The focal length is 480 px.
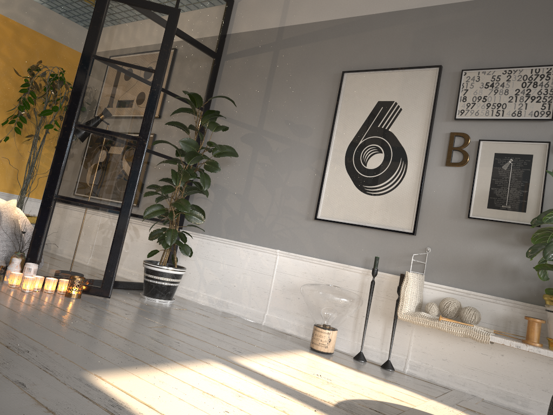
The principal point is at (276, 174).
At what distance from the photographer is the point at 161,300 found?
3805mm

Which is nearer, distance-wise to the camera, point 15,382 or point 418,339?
point 15,382

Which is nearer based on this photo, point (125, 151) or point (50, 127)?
point (125, 151)

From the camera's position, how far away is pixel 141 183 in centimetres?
420

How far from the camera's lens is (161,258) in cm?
396

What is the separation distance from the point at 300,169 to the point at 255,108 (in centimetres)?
83

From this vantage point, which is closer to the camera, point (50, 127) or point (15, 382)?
point (15, 382)

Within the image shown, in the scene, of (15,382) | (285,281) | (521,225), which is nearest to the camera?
(15,382)

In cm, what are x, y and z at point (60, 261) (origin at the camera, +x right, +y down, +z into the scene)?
(-158, 63, 350)

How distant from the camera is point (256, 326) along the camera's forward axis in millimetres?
3642

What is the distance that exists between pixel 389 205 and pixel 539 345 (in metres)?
1.27

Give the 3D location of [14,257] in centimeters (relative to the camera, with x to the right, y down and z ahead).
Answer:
(-195, 61, 355)

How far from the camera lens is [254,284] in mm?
3963

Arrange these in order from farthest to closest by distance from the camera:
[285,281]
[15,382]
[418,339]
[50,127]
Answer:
[50,127], [285,281], [418,339], [15,382]

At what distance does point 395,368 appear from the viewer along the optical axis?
3128mm

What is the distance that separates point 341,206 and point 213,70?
2.05 meters

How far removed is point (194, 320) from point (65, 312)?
0.89 metres

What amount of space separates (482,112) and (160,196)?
261 centimetres

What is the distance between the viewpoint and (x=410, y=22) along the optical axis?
3.69 meters

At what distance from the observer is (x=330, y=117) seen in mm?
3916

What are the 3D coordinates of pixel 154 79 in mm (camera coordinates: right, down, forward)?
(-957, -743, 3737)

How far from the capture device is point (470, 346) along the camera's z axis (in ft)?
9.60

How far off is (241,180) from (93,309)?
172 cm
